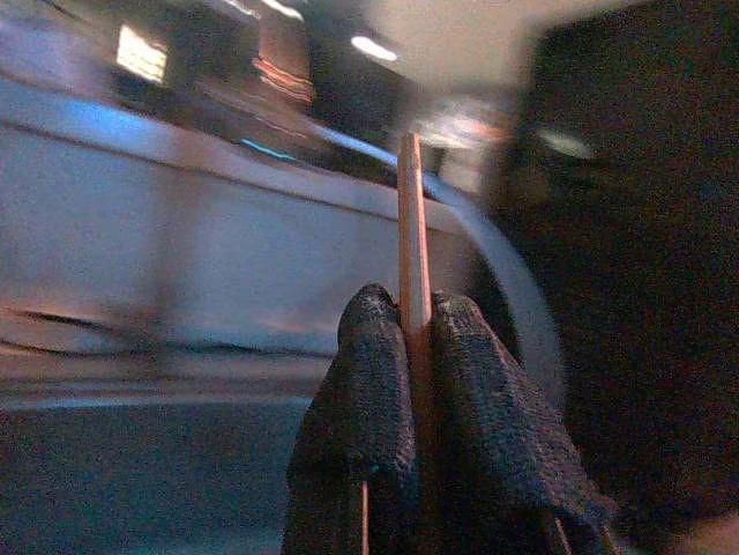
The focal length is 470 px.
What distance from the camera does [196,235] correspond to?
41.0 cm

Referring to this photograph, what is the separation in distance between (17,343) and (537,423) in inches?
17.54

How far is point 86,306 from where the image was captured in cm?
39.6

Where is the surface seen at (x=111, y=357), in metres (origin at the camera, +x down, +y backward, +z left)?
(0.069, -0.405, 0.224)

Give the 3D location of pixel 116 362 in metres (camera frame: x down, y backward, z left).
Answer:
(0.073, -0.402, 0.219)

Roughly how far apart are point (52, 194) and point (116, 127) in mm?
70

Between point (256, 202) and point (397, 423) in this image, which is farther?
point (256, 202)

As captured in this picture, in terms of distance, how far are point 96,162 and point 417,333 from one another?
1.213 ft

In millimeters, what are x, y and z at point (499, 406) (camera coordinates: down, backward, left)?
(17, -62, -17)

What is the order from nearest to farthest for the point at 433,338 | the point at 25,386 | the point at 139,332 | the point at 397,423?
the point at 397,423, the point at 433,338, the point at 25,386, the point at 139,332

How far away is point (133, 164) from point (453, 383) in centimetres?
38.0

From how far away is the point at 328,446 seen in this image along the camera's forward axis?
6.1 centimetres

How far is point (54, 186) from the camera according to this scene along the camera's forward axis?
0.357 metres

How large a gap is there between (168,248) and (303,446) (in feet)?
1.252

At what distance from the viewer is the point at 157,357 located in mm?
425

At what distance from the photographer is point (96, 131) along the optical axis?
0.358m

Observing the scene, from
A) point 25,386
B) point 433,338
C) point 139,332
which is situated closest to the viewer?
point 433,338

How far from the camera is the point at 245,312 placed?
1.477 feet

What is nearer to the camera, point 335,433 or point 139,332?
point 335,433

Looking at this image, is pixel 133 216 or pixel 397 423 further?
pixel 133 216

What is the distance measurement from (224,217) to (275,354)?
0.145 meters

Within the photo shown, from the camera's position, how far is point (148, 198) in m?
0.386

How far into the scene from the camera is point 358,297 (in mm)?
93
